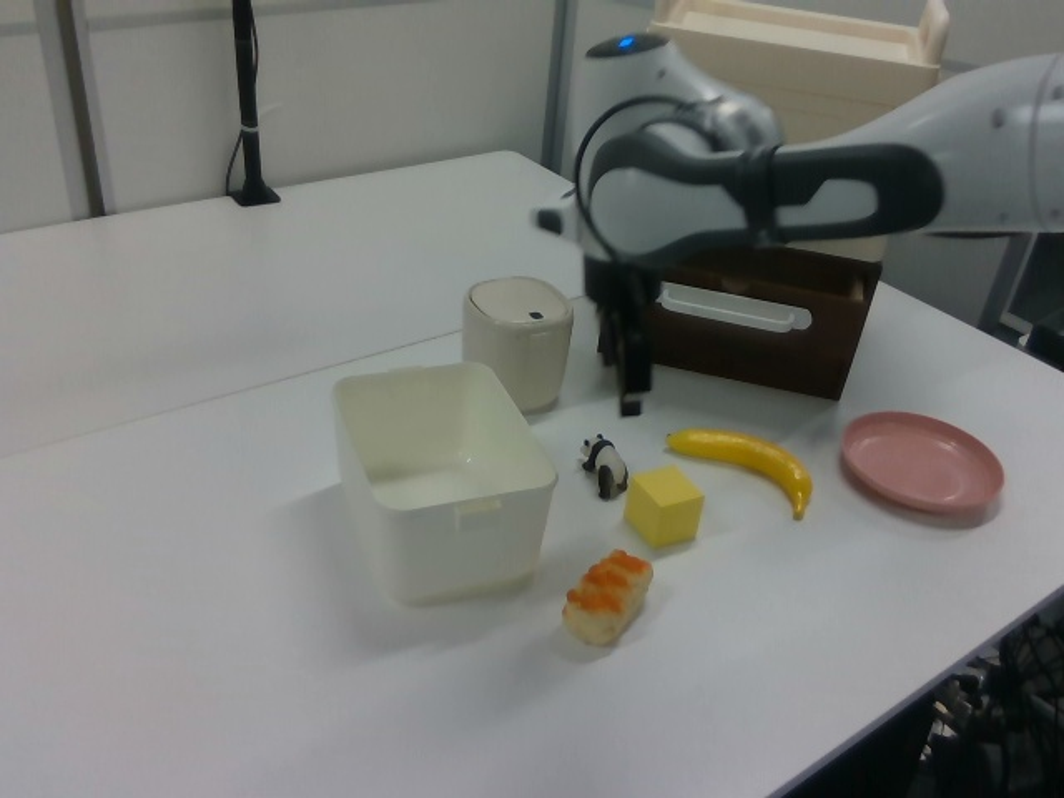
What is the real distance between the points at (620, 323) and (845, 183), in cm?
31.8
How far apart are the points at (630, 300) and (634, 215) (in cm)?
19.5
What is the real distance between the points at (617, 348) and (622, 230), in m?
0.236
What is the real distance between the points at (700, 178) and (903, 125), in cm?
13.4
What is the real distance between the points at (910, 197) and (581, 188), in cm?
31.4
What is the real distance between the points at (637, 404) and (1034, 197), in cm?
43.0
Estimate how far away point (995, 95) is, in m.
0.616
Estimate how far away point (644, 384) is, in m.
0.935
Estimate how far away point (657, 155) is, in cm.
71.4
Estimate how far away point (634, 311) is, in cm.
92.7
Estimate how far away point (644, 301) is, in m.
0.924
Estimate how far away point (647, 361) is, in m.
0.921
